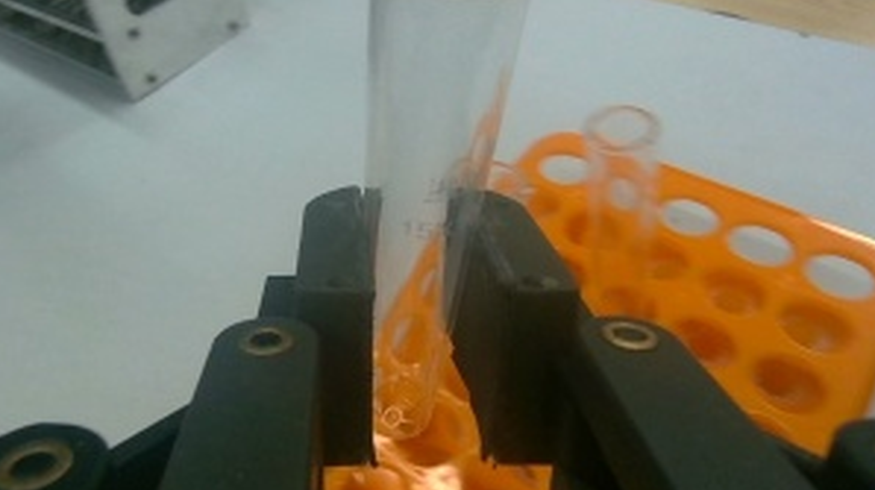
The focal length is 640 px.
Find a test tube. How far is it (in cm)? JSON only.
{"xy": [621, 127], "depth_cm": 30.9}
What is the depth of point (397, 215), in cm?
8.3
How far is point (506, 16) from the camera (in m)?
0.068
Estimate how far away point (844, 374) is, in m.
0.165
